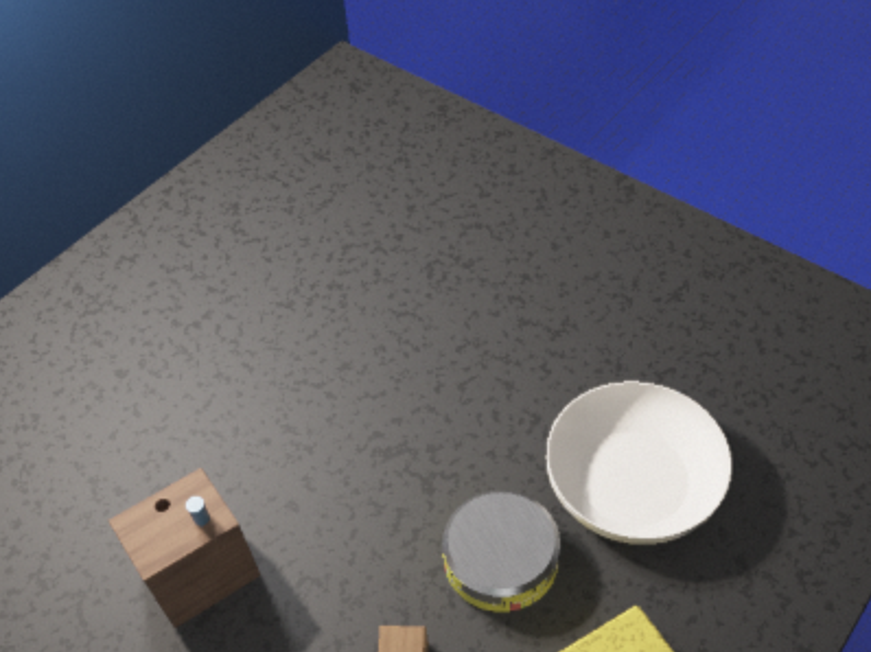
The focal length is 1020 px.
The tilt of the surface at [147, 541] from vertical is 90 deg.
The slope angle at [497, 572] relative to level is 0 deg.
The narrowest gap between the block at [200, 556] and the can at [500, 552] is 136 mm.
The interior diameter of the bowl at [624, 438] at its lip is 137 mm.
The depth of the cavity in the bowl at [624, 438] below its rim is 32 mm.
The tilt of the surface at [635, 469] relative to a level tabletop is 0 deg.
